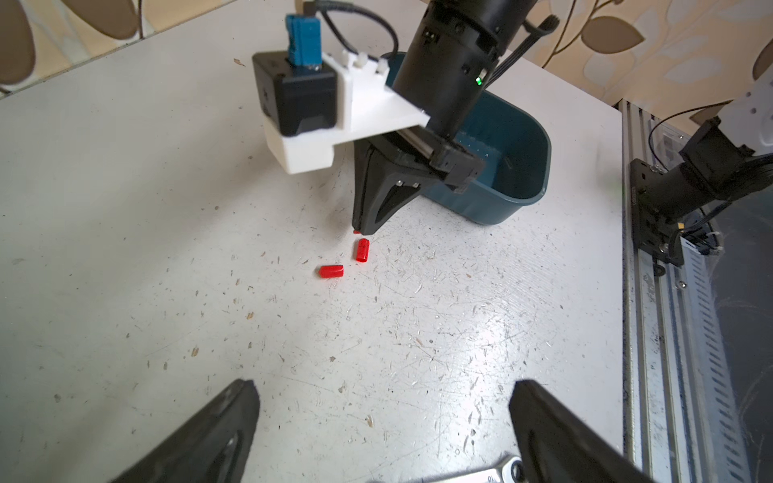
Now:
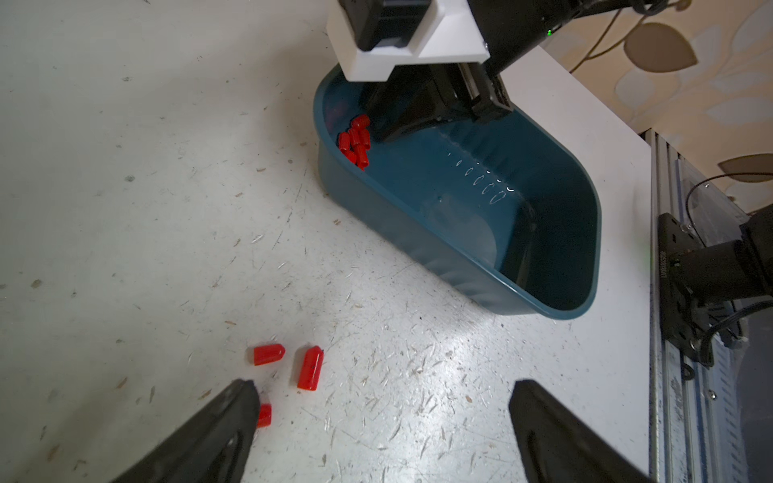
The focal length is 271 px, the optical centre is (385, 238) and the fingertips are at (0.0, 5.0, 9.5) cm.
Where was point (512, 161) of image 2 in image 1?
[486, 127]
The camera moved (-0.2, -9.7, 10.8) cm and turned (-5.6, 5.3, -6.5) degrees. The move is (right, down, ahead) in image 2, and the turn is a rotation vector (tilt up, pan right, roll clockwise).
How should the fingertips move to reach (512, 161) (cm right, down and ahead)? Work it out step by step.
In image 1: (486, 127)
Lens distortion: small, but non-square pixels can throw off triangulation
Estimated depth ≈ 28.1 cm
Right of the camera ≈ 13.2 cm
Down from the camera ≈ -7.5 cm
From the fingertips = (right, down, depth) - fingertips = (13.2, -7.5, 28.1) - (0.0, 5.0, 9.5) = (13.2, -12.5, 18.6) cm
Between the fingers? no
